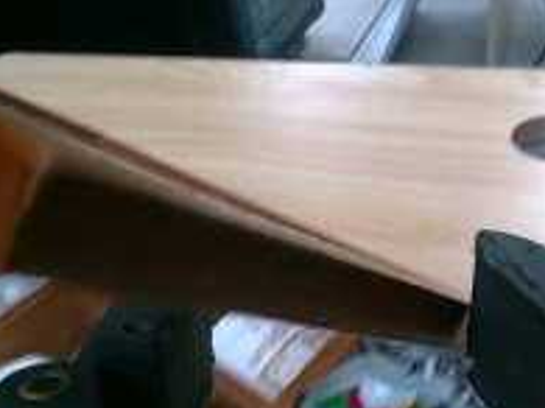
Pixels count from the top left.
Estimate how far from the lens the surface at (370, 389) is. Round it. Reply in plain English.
In camera coordinates, the surface at (370, 389) has a depth of 0.20 meters.

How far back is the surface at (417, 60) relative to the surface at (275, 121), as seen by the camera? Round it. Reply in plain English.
The front-to-back separation from the surface at (275, 121) back to the surface at (417, 60) is 1.41 meters.

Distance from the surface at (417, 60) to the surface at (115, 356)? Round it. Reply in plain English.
The 3D distance between the surface at (115, 356) and the surface at (417, 60) comes to 1.90 meters.

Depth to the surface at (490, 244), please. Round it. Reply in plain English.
The surface at (490, 244) lies at roughly 0.09 meters from the camera.

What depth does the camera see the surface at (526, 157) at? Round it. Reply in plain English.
The surface at (526, 157) lies at roughly 0.36 meters from the camera.

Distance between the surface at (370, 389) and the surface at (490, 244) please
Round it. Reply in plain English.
The straight-line distance between the surface at (370, 389) and the surface at (490, 244) is 0.12 meters.

